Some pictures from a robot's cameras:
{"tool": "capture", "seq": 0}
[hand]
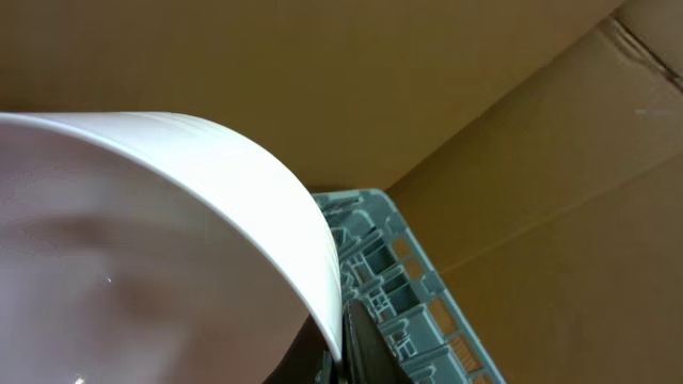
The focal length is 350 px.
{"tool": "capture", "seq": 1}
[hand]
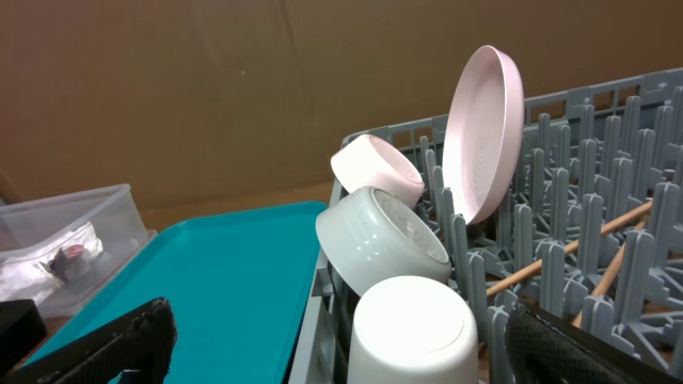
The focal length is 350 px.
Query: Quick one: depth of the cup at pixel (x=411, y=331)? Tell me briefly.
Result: 15 centimeters or so.
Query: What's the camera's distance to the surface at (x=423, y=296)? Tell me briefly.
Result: It's about 17 centimeters away.
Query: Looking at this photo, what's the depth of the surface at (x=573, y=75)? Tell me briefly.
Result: About 52 centimeters.
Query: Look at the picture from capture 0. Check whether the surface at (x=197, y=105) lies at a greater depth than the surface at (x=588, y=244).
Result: No
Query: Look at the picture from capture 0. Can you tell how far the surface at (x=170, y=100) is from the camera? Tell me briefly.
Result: 25 centimeters or so.
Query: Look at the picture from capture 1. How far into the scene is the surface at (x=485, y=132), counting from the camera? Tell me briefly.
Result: Looks like 37 centimeters.
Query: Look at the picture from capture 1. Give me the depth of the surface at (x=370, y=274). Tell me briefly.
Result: I'd estimate 24 centimeters.
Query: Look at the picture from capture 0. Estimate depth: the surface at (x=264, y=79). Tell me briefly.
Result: 28 centimeters, roughly.
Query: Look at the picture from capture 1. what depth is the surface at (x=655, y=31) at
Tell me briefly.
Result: The camera is 48 centimeters from the surface at (x=655, y=31).
